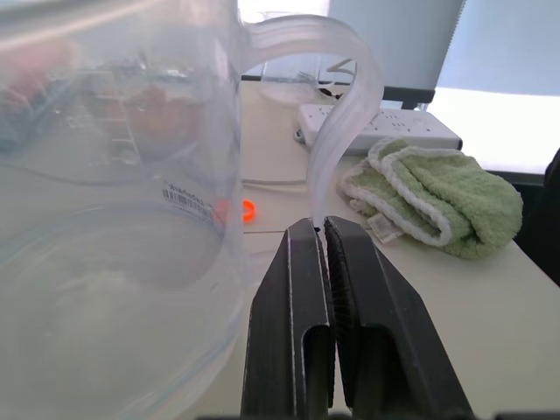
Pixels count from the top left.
Order pixel (292, 77) and pixel (423, 219) by distance to the camera: which is closest?
Pixel (423, 219).

Find the distance between pixel (250, 352) and the camera. In millimeters, please.
57 mm.

Pixel (281, 267) closer than pixel (383, 193)? Answer yes or no.
Yes.

distance camera pixel (315, 293)
In millimeters, please.
64 mm.

Can you tell if pixel (392, 218) is more than 600 mm away from the camera? Answer yes or no.
No.

What is the Euclidean distance between pixel (281, 267) and pixel (292, 77), in millimeters?
532 mm.

What's the as-the-crow-flies distance from pixel (423, 219) to pixel (315, 293), in millimeters?
261 mm.

